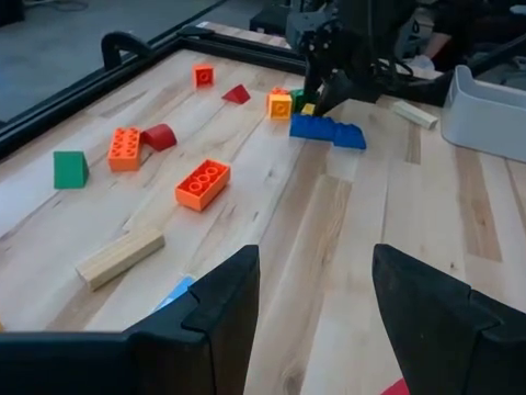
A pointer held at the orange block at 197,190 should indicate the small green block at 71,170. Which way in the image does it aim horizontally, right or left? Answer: left
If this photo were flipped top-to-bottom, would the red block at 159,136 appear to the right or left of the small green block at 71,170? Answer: right
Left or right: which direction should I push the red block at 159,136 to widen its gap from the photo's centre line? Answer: left
